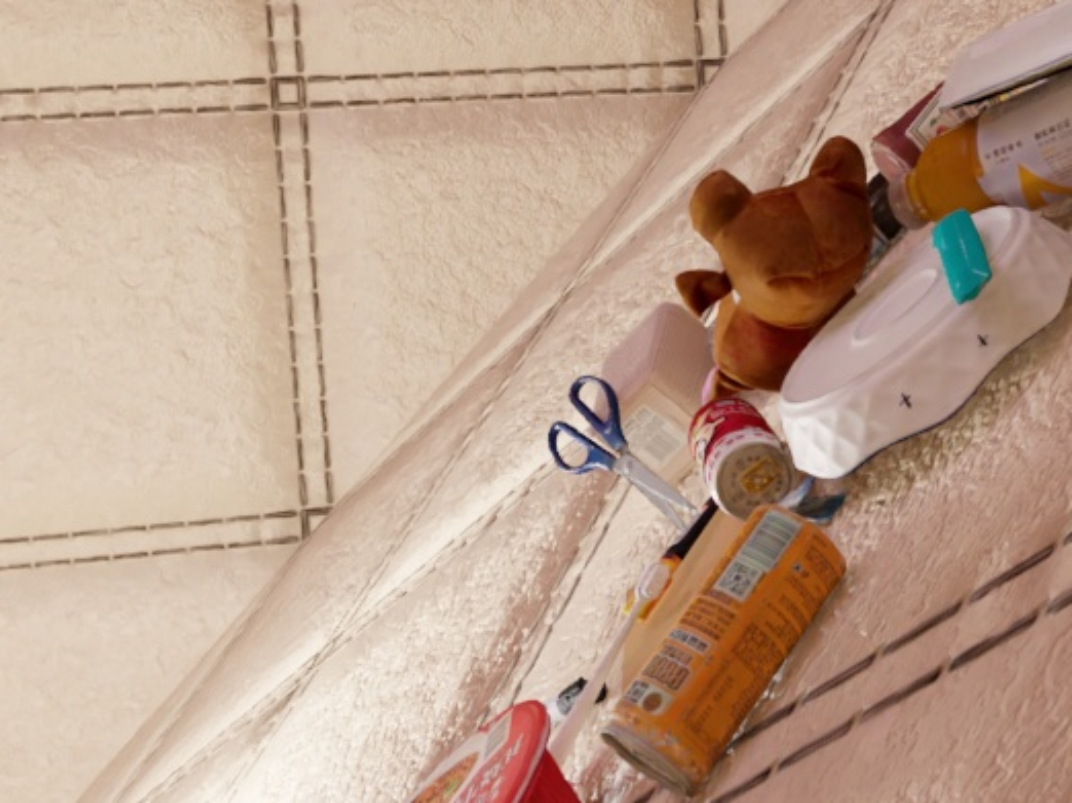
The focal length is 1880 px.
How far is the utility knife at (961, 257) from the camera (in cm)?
102.0
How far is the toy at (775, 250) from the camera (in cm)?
120.5
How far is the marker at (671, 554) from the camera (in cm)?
119.7
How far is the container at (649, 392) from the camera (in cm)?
142.9
